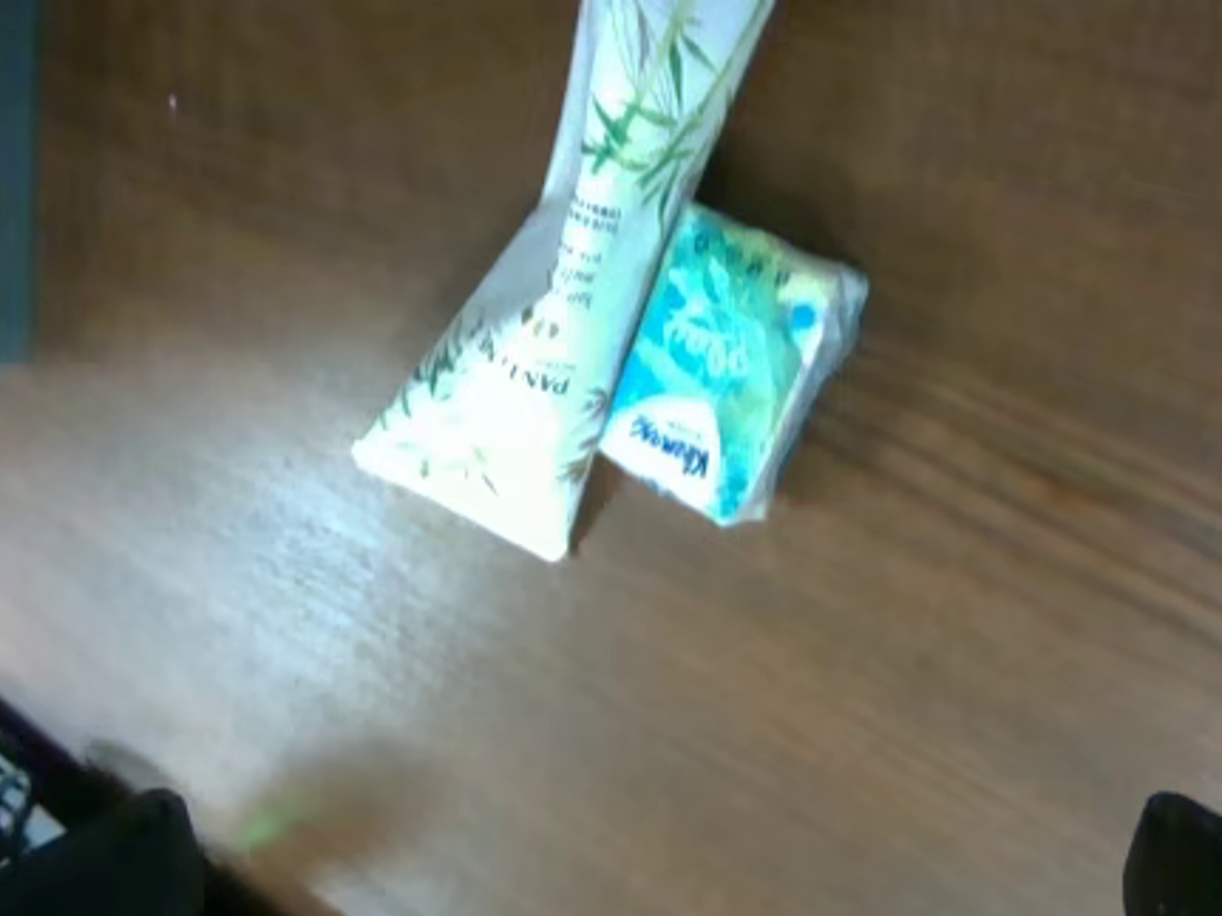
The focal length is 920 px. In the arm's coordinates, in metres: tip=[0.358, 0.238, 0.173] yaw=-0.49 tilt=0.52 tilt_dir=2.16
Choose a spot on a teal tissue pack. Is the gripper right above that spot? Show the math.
Teal tissue pack: pixel (744, 341)
Spot straight below the gripper: (949, 523)
Offset right in the picture ≈ -0.050 m
Offset up in the picture ≈ 0.048 m
Picture right, in the arm's axes = (cos(yaw), sin(yaw)) = (cos(-0.49), sin(-0.49)) = (0.882, -0.471)
Picture up, in the arm's axes = (-sin(yaw), cos(yaw)) = (0.471, 0.882)
Move = offset right * picture right + offset up * picture up = -0.050 * (0.882, -0.471) + 0.048 * (0.471, 0.882) = (-0.021, 0.066) m
Target = tip + move = (0.358, 0.238) + (-0.021, 0.066) = (0.337, 0.304) m
Length of the move = sqrt((-0.021)^2 + 0.066^2) = 0.069 m
Lined up (within 0.02 m)? 0.069 >= 0.02, so no
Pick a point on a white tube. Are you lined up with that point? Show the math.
White tube: pixel (483, 438)
Spot straight below the gripper: (949, 523)
Offset right in the picture ≈ -0.131 m
Offset up in the picture ≈ 0.020 m
Picture right, in the arm's axes = (cos(yaw), sin(yaw)) = (cos(-0.49), sin(-0.49)) = (0.882, -0.471)
Picture up, in the arm's axes = (-sin(yaw), cos(yaw)) = (0.471, 0.882)
Move = offset right * picture right + offset up * picture up = -0.131 * (0.882, -0.471) + 0.020 * (0.471, 0.882) = (-0.106, 0.079) m
Target = tip + move = (0.358, 0.238) + (-0.106, 0.079) = (0.252, 0.317) m
Length of the move = sqrt((-0.106)^2 + 0.079^2) = 0.132 m
Lined up (within 0.02 m)? 0.132 >= 0.02, so no
